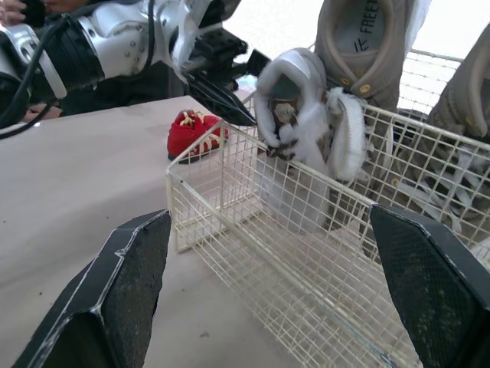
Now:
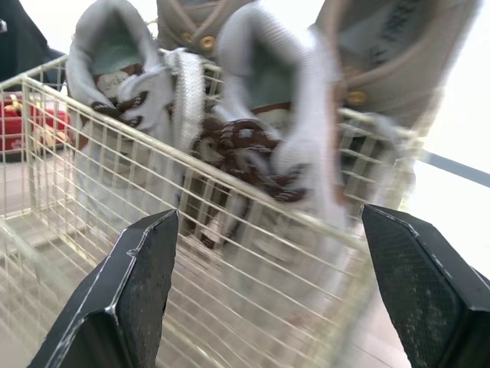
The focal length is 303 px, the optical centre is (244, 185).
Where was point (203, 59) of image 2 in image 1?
[362, 102]
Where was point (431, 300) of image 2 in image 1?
on the gripper
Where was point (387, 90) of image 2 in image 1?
out of view
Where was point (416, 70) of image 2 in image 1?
out of view
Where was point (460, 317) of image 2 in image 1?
on the gripper
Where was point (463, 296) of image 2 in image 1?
on the gripper
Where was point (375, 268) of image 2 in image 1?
on the gripper
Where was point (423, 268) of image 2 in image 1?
on the gripper
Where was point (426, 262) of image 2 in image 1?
on the gripper
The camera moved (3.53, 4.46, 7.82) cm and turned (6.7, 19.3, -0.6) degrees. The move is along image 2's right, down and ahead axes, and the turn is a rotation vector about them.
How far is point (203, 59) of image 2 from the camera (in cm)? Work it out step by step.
In image 1: (362, 102)
Lens distortion: small
Without the rotation = (362, 102) rotated by (-6.7, -19.3, 0.6) degrees = (254, 144)
Shift in y = 144 - 59 = 85 px
Pixels from centre = 144 - 185 = -41 px
Depth = (focal length × move down - pixels from centre × move ahead) / shift = (303 × 4.46 - (-41) × 7.82) / 85 = (1351.38 - (-320.62)) / 85 = 1672 / 85 = 19.7 cm
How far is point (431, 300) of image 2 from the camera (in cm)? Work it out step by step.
In image 1: it moves with the camera, so can't triangulate
Estimated depth ≈ 6.3 cm
